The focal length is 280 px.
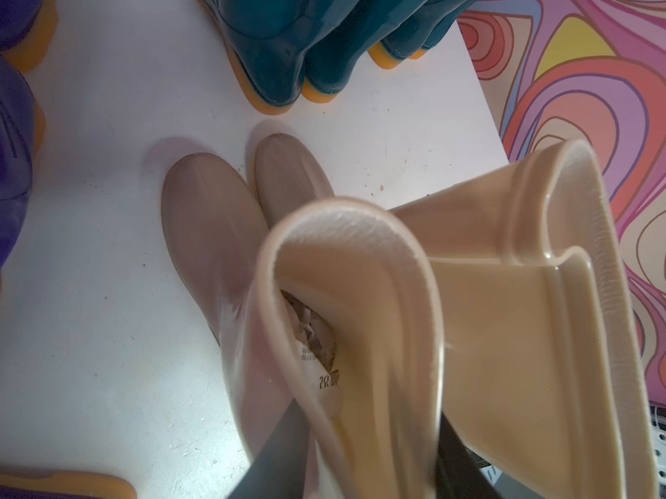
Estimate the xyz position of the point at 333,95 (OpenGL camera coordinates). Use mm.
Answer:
(2, 184, -361)

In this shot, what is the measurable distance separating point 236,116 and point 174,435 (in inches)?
11.94

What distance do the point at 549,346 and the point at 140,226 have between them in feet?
1.06

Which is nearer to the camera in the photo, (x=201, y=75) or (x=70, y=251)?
(x=70, y=251)

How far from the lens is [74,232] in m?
0.26

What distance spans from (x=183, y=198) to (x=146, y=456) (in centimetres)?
21.1

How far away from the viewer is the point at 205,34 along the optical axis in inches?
12.70

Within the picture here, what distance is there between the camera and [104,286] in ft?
0.88

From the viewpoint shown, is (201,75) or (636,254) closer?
(201,75)

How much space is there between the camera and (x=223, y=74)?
1.070 ft

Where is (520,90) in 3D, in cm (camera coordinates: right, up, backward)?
(36.6, 29.0, -51.2)

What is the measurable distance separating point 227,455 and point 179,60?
37.5 cm

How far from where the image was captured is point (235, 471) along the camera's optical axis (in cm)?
28.9

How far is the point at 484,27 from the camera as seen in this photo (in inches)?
20.69

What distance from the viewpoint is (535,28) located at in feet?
1.50

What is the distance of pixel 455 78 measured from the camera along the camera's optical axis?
48.9 centimetres
